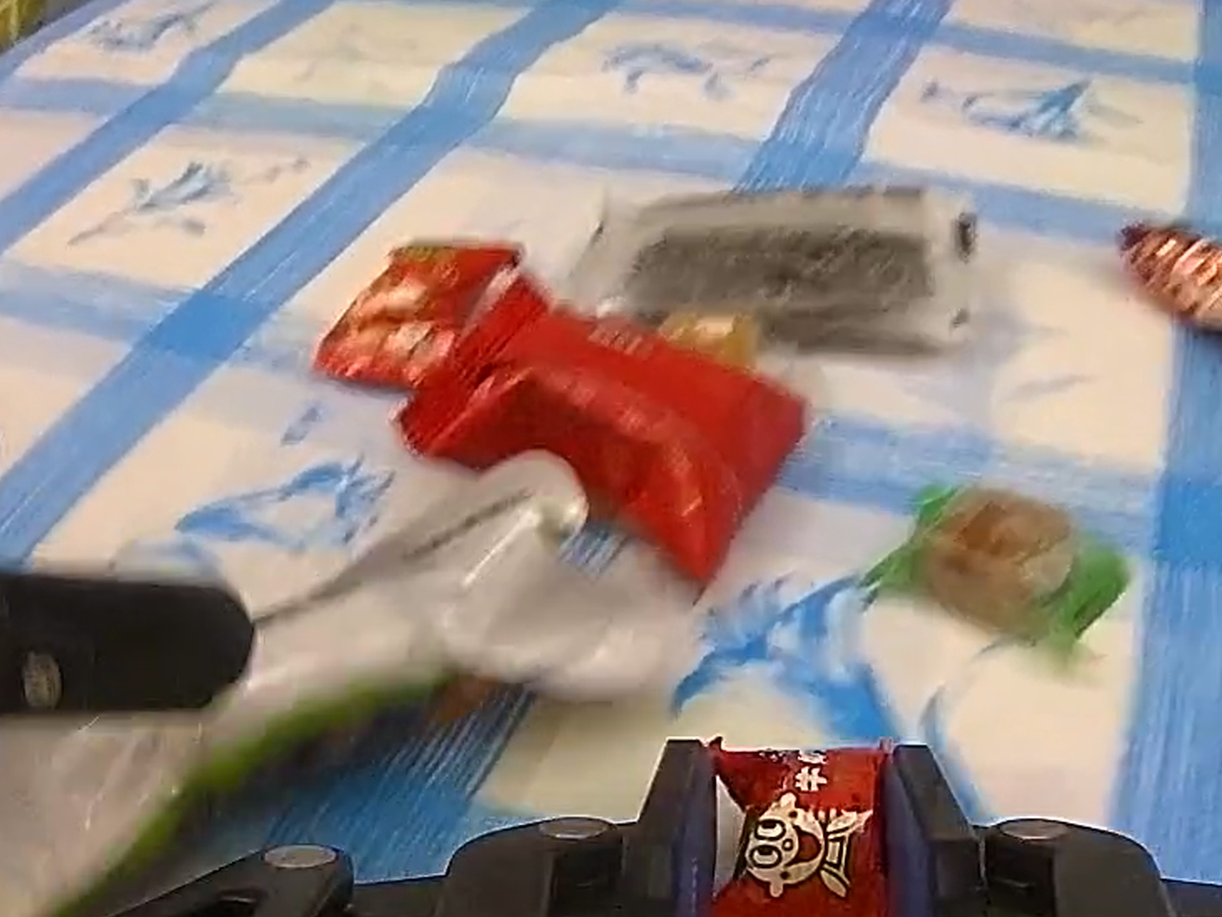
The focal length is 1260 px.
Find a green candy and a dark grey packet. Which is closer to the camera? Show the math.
Green candy: at (1002, 567), depth ≈ 20.0 cm
Dark grey packet: at (793, 274), depth ≈ 26.0 cm
Depths: 20.0 < 26.0
Answer: green candy
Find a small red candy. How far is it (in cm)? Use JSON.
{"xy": [805, 884], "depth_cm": 12.8}
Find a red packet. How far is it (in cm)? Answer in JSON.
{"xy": [618, 416], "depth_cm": 20.6}
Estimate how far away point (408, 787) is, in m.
0.18
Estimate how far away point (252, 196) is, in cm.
32.6
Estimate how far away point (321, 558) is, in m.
0.22
